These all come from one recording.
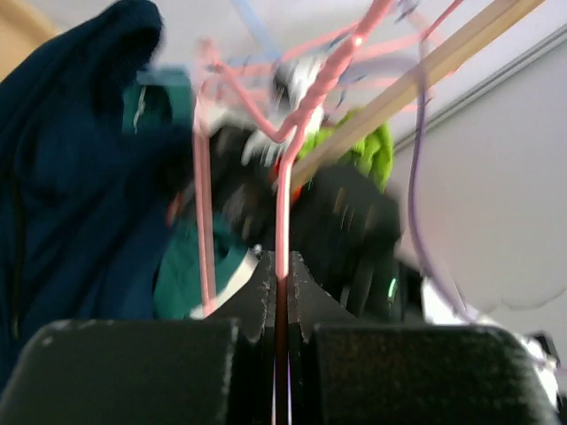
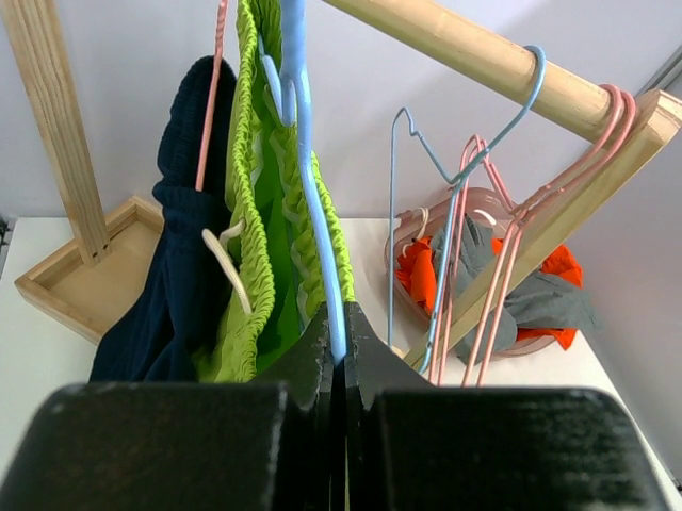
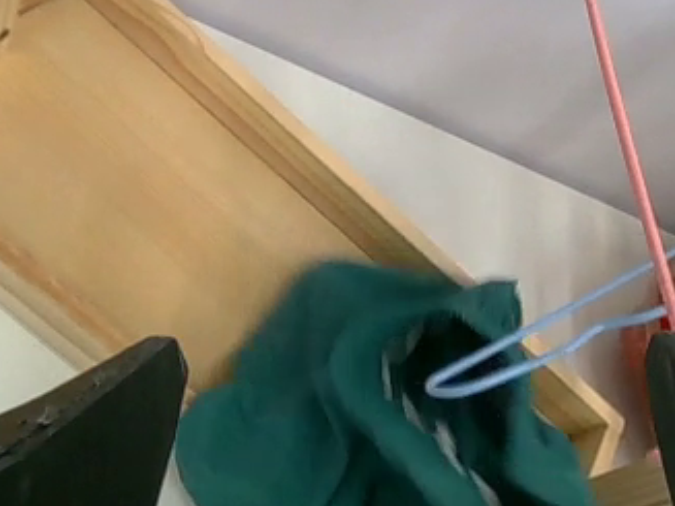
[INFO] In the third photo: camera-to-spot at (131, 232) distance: 562 mm.
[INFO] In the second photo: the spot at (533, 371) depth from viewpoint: 821 mm.
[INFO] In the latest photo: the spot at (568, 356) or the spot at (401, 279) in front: The spot at (401, 279).
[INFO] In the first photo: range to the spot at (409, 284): 291 mm.
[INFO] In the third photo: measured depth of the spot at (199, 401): 482 mm.
